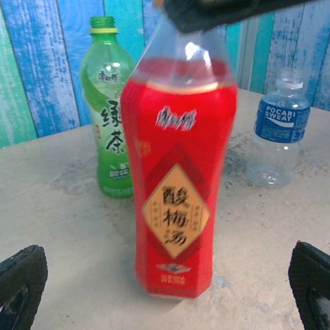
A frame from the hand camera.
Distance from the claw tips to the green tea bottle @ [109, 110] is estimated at 237 millimetres.
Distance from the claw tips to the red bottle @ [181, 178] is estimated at 53 millimetres.
